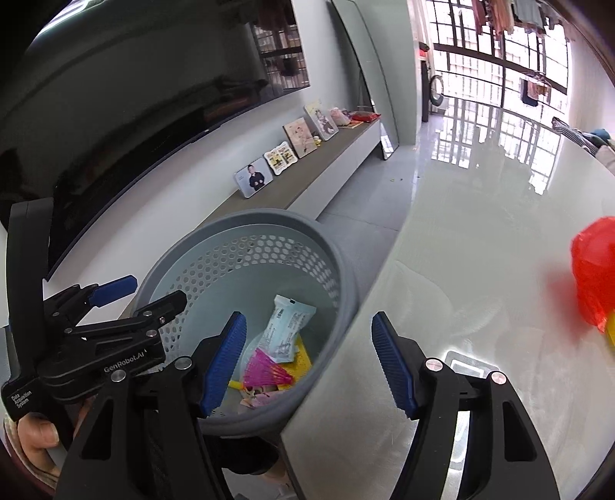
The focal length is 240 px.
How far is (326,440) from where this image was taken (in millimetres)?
107

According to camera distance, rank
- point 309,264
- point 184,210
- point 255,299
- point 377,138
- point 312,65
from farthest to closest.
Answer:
1. point 377,138
2. point 312,65
3. point 184,210
4. point 255,299
5. point 309,264

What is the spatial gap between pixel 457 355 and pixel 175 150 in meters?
0.835

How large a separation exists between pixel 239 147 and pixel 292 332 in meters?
0.880

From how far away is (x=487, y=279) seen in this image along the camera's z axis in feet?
0.494

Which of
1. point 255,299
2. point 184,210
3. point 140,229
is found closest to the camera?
point 255,299

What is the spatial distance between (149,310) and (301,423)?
0.403 feet

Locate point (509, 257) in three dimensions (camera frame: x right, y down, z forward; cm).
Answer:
(18.3, -0.5, 15.7)

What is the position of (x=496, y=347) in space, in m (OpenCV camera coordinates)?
(0.128, 0.058, 0.116)

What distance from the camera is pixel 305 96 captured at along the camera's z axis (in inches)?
44.75

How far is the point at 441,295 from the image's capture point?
0.500ft

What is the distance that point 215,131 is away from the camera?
0.787m

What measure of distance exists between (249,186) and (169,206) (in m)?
0.340

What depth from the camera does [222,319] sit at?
365 millimetres

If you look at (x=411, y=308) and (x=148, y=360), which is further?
(x=411, y=308)

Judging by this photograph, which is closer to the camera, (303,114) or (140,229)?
(140,229)

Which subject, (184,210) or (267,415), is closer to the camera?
(267,415)

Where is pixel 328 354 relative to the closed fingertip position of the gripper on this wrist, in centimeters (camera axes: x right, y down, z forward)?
(1.3, 2.8, 2.9)

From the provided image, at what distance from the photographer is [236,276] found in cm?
35.9

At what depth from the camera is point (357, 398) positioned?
121mm

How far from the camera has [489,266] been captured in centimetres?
15.7

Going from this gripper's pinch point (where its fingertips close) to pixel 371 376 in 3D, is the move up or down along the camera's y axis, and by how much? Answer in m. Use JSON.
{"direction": "down", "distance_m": 0.032}

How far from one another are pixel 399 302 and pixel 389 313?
0.43 inches

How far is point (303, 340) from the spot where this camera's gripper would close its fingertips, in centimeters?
25.1

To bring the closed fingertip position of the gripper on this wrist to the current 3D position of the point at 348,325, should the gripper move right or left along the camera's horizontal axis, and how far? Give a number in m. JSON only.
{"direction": "right", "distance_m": 0.029}

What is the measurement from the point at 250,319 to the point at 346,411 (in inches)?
12.09

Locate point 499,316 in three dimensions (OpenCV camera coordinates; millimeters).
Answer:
(141, 40, 129)
